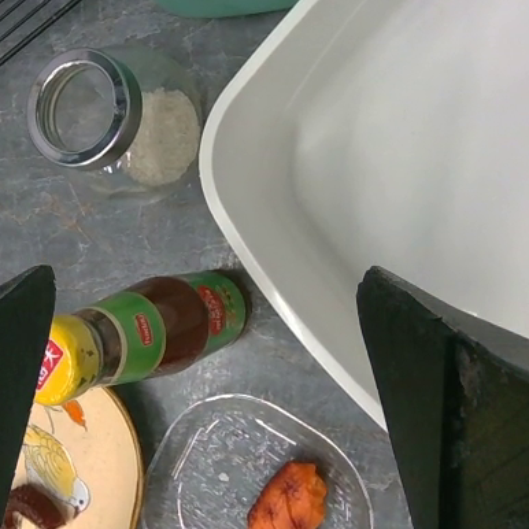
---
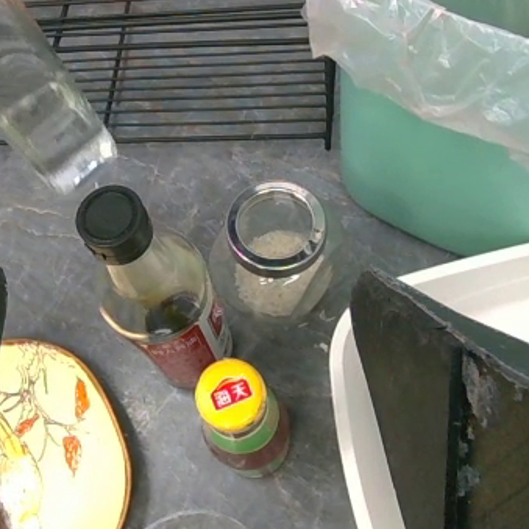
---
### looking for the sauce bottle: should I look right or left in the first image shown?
left

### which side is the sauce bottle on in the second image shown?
left

